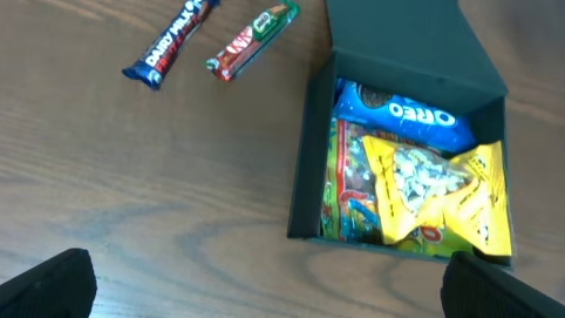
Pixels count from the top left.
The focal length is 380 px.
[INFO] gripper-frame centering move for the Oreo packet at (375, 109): Right: 4.6in / down: 3.2in.
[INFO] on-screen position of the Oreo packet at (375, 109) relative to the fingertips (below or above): Above.
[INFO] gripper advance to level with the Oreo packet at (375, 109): 11.9in.
